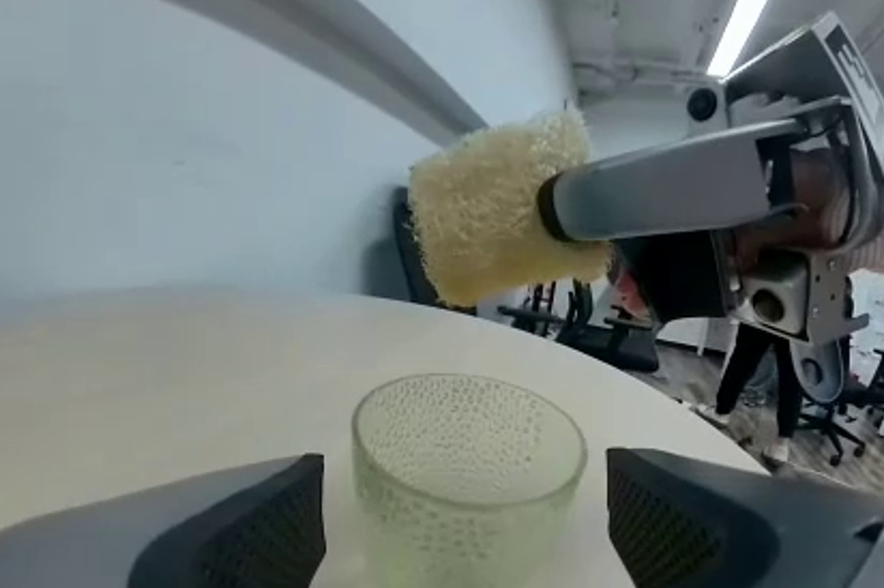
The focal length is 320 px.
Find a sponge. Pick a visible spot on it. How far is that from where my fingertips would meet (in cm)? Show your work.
Where the fingertips would meet: pixel (496, 445), depth ~ 11.0 cm
Sponge: pixel (483, 237), depth ~ 11.6 cm
Ahead = object depth - fingertip depth = 11.6 - 11.0 = 0.6 cm
Right of the fingertips ~ -0.4 cm
Down from the fingertips ~ -7.5 cm
Total distance = sqrt(ahead**2 + right**2 + down**2) = sqrt(0.6**2 + (-0.4)**2 + (-7.5)**2) = 7.5 cm
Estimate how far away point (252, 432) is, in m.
0.20
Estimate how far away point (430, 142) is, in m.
1.24
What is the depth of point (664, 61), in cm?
259.3
